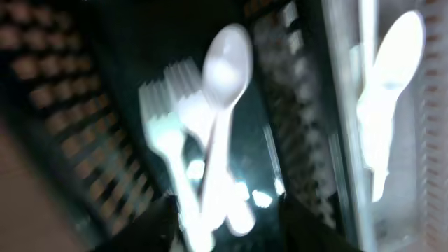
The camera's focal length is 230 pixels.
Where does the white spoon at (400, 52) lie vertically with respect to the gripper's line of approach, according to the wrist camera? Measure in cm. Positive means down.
-4.8

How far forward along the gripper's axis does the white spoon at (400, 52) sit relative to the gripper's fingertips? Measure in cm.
10.5

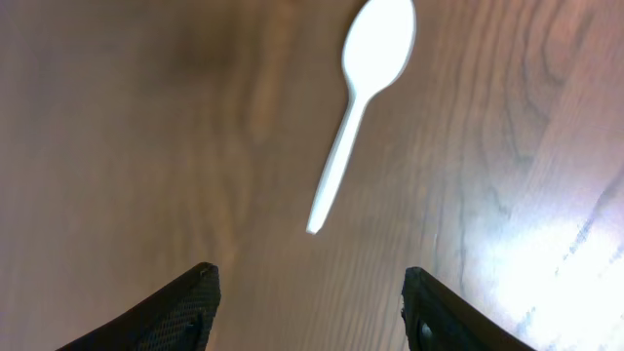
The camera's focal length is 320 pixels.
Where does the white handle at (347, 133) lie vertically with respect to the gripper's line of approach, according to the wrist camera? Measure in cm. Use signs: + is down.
-0.4

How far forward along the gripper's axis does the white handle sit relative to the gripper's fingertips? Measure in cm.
14.5

